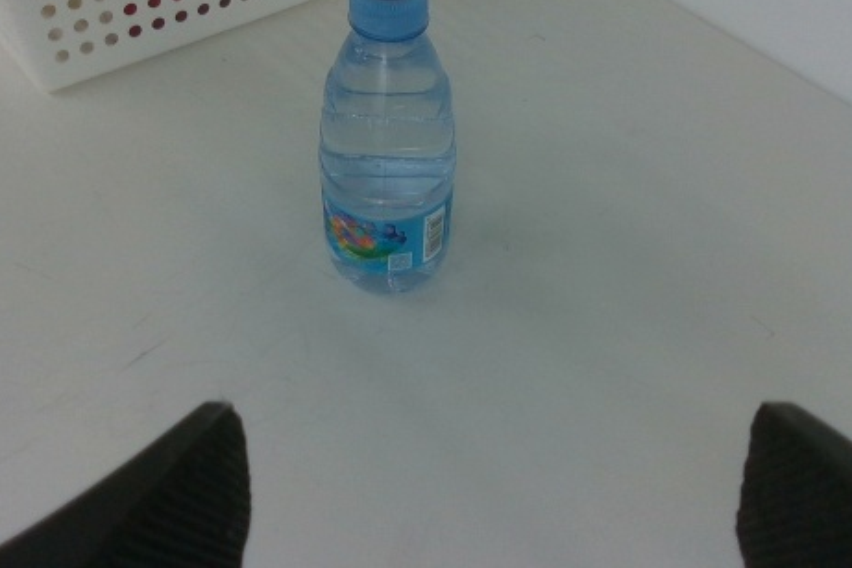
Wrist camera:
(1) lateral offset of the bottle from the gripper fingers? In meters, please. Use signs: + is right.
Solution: -0.036
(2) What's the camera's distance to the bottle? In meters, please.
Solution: 0.352
